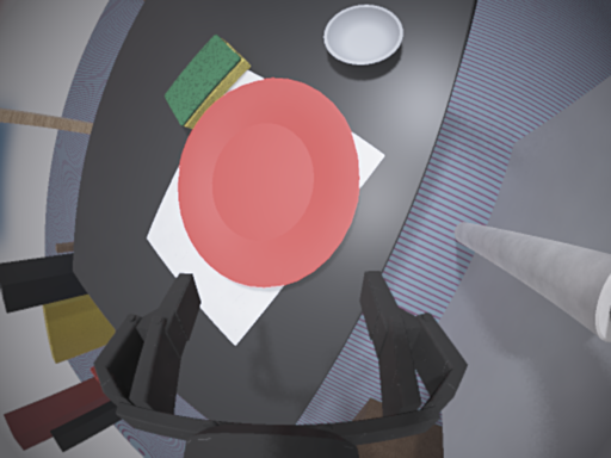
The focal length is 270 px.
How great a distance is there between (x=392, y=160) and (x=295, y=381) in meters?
0.267

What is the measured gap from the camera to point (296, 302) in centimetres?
27.7

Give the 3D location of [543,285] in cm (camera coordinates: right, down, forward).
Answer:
(34.0, 8.1, 27.0)

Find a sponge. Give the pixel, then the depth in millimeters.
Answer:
[205, 81], 275 millimeters

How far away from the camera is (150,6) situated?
36.5 cm

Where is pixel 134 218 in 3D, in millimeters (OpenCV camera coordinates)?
(-280, -17, 377)

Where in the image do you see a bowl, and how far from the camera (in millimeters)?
[363,35], 226 millimeters

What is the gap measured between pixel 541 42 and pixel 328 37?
1471mm

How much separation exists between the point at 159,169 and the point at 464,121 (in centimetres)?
115.8

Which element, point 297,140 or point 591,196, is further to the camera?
point 591,196

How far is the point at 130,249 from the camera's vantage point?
387 millimetres

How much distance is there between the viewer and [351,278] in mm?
254

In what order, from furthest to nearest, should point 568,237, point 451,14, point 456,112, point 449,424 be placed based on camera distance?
point 456,112 > point 449,424 > point 568,237 > point 451,14

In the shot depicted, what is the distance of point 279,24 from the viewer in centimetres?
26.3

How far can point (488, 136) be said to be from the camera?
3.030 feet

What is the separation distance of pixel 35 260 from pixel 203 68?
172.7 cm

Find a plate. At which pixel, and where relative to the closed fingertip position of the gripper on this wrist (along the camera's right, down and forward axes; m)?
[269,183], offset (-0.023, -0.081, 0.130)

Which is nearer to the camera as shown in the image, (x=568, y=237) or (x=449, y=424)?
(x=568, y=237)

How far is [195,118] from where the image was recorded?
29.7cm

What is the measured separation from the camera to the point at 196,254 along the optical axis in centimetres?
32.5
